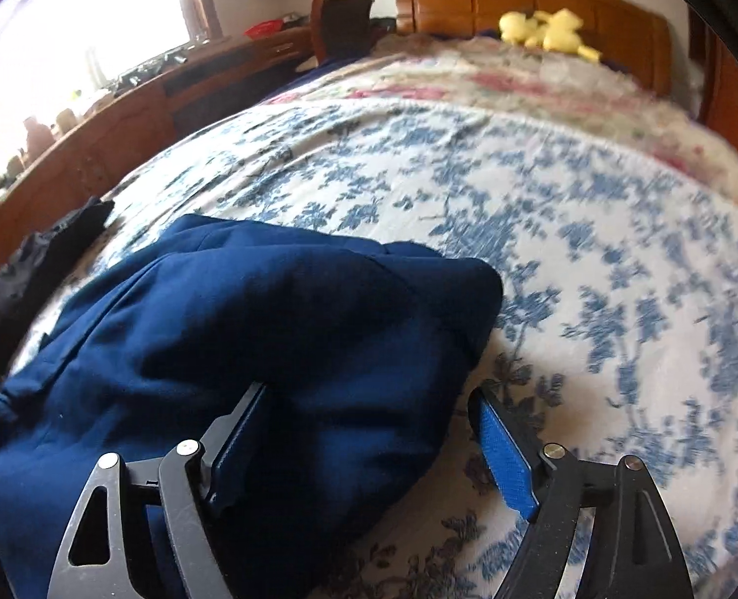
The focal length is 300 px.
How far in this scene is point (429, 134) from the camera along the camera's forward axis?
333mm

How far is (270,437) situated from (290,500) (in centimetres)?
2.5

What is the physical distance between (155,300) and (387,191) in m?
0.20

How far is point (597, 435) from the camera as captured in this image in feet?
0.34

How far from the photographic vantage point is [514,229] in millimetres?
204

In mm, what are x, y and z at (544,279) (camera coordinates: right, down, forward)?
(112, -14, 171)

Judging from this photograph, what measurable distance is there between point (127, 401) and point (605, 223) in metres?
0.34

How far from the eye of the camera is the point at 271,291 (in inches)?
4.27

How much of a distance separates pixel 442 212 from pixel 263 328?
0.565 ft

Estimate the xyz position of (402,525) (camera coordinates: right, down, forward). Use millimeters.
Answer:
(14, 92, 99)

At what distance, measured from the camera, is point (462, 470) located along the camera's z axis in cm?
11.0

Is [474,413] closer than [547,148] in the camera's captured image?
Yes

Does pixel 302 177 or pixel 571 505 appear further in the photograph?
pixel 302 177

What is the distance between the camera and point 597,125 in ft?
1.16

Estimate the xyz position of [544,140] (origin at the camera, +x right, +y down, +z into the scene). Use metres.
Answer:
(0.223, -0.205, 0.303)

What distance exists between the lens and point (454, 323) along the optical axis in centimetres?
11.6

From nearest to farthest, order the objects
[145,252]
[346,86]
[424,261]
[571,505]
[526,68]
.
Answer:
[571,505] < [424,261] < [145,252] < [346,86] < [526,68]

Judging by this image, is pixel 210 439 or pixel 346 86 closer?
pixel 210 439

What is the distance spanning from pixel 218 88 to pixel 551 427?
1.48 m

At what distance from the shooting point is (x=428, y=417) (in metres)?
0.10

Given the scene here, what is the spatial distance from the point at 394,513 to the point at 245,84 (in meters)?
1.56

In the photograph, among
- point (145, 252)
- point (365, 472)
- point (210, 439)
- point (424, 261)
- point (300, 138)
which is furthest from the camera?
point (300, 138)

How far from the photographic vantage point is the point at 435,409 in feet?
0.34
